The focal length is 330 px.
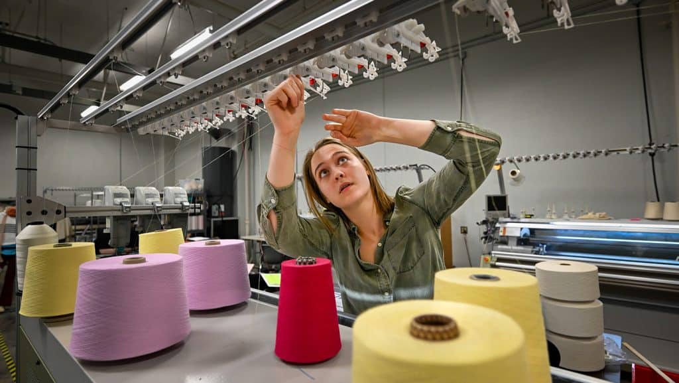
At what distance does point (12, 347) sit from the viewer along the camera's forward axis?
2818mm

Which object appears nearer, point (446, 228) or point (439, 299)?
point (439, 299)

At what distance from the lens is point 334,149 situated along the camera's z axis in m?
0.95

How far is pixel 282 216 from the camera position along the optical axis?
3.00 feet

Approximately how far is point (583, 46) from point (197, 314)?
3682 millimetres

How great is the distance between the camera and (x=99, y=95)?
3.54m

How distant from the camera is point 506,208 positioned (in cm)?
274

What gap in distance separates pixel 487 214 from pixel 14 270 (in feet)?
16.8

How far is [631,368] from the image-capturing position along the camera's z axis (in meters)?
1.07

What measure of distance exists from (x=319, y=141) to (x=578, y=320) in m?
1.06

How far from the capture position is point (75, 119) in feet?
20.8

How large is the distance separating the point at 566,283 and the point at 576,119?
2541 millimetres

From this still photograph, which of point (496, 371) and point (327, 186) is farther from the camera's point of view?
point (327, 186)

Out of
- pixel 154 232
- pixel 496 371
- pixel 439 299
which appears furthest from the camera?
pixel 154 232

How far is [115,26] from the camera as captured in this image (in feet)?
13.6

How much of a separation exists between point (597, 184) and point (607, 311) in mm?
1148

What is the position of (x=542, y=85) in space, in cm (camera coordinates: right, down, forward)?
(197, -102, 321)

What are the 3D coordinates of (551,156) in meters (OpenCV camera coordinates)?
(1.66, -0.27, 2.60)

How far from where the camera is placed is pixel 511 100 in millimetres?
3418

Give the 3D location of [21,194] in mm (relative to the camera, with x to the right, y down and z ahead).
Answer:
(-1644, 17, 1718)

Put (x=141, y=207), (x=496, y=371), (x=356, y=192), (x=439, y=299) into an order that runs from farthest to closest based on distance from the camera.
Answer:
1. (x=141, y=207)
2. (x=356, y=192)
3. (x=439, y=299)
4. (x=496, y=371)

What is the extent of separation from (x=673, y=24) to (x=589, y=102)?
716 millimetres

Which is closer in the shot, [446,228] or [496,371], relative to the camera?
[496,371]
